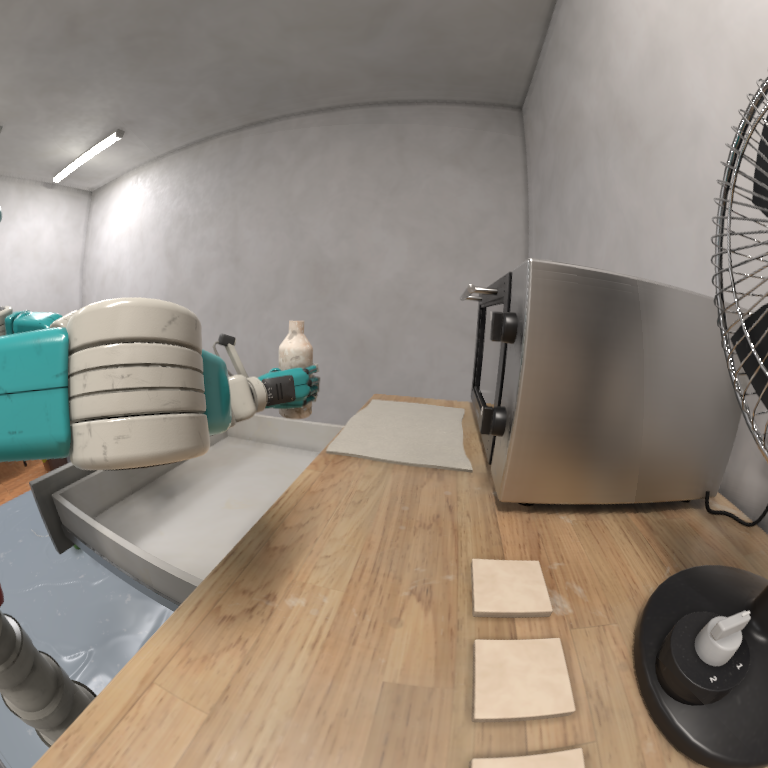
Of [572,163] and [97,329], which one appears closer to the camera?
[97,329]

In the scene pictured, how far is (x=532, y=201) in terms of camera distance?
5.021ft

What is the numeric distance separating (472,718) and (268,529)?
9.27 inches

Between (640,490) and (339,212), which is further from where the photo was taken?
(339,212)

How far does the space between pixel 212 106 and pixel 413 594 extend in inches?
103.40

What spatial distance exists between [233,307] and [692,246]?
2.365 meters

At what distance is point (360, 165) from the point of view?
5.736ft

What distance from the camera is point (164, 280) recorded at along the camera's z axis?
2167 mm

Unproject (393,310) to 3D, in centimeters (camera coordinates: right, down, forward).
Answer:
(5.6, -42.9, 190.5)

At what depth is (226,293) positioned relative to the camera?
208.3 centimetres

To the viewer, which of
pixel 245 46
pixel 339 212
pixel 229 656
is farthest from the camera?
pixel 339 212

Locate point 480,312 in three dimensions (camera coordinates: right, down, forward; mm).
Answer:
(203, -150, 665)

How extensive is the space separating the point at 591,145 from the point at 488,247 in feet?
3.302

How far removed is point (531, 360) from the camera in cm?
28.1

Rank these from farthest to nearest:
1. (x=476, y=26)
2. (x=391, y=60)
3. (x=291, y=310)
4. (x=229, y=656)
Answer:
(x=291, y=310)
(x=391, y=60)
(x=476, y=26)
(x=229, y=656)

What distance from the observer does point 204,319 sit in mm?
2158

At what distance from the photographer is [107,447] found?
0.333 ft

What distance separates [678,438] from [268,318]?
7.077ft

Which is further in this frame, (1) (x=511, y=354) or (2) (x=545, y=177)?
(2) (x=545, y=177)

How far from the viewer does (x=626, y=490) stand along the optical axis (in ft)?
0.934

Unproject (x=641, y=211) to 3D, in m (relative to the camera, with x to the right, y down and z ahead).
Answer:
(0.606, -0.406, 0.538)

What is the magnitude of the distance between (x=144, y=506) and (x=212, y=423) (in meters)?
0.500

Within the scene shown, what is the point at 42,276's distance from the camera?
1.869 meters
